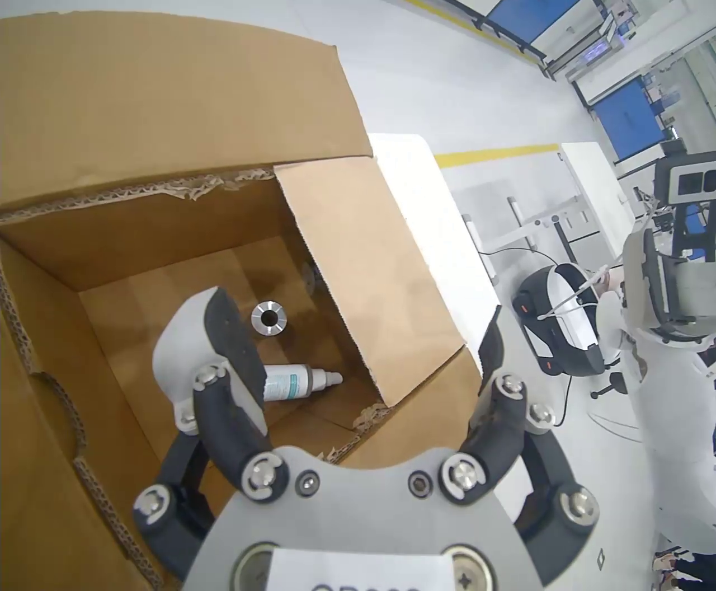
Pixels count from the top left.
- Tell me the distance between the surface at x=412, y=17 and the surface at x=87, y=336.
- 321.5 cm
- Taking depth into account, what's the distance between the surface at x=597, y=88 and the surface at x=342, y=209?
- 659.7 cm
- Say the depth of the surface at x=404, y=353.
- 25.2 cm
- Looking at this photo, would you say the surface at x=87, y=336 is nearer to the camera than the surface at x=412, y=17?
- yes
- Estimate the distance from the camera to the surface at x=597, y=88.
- 413.5 cm
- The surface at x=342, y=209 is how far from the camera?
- 25.3 cm
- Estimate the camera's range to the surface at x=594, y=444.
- 196.3 cm
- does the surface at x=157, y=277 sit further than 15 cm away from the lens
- yes
